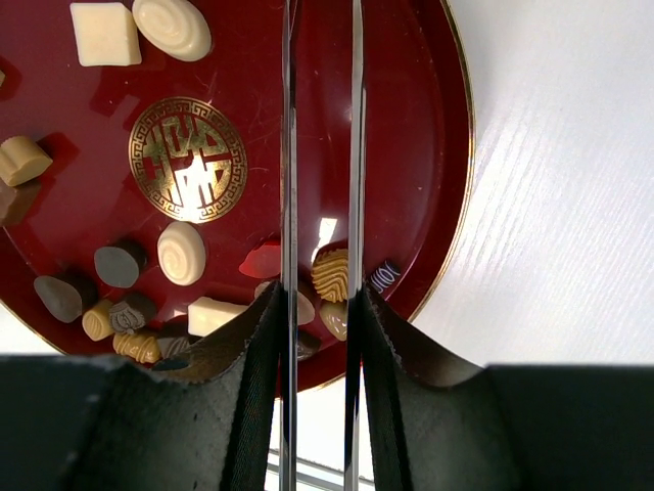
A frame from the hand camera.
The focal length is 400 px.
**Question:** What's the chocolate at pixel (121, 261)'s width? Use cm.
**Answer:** about 3.0 cm

